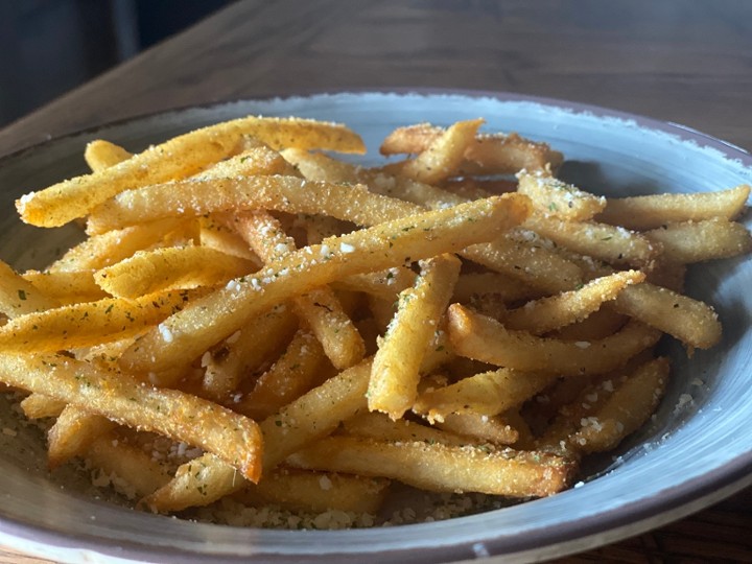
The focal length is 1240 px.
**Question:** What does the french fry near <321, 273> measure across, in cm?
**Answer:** Approximately 1 cm

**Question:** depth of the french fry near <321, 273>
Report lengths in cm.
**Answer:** Approximately 30 cm

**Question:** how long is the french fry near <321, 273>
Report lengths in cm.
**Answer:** Approximately 11 cm

